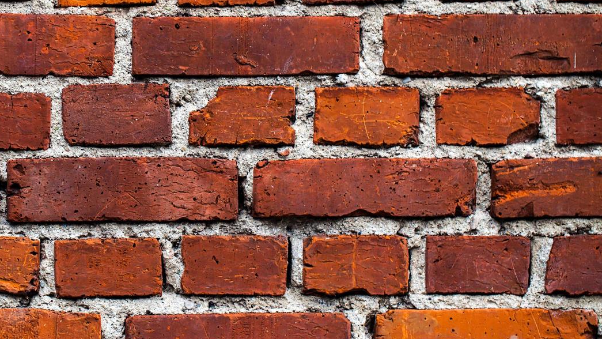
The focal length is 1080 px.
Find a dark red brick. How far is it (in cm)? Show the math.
Pixel: (121, 189)
Endpoints: (9, 191), (236, 189)
Span in pixels = √((236 − 9)² + (191 − 189)²) = 227 px
Physical span ≈ 25.0 cm
Distance from the camera = focal length × physical span / span in pixels = 1080 × 25.0 / 227 = 118.9 cm
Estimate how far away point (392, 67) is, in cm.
119.2
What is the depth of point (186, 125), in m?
1.19
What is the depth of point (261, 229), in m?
1.19
